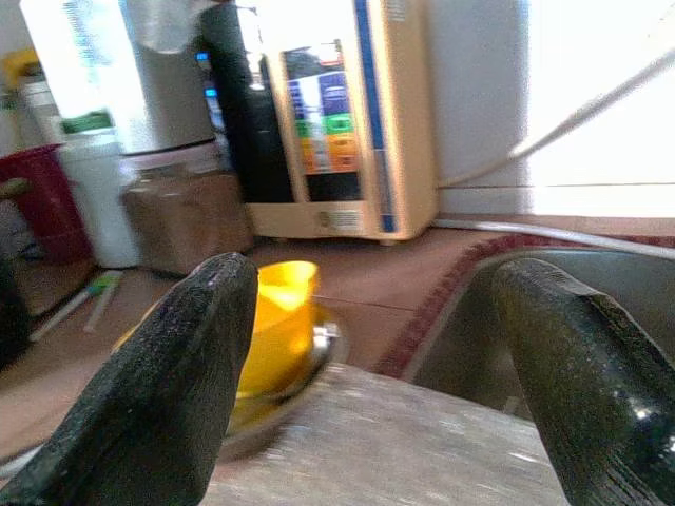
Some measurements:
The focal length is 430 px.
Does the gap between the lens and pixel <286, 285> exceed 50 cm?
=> no
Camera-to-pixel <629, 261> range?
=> 40.6 cm
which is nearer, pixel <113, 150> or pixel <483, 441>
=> pixel <483, 441>
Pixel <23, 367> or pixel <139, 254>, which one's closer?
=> pixel <23, 367>
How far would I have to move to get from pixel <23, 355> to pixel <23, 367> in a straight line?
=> 2.5 cm
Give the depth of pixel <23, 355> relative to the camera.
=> 37.5 cm
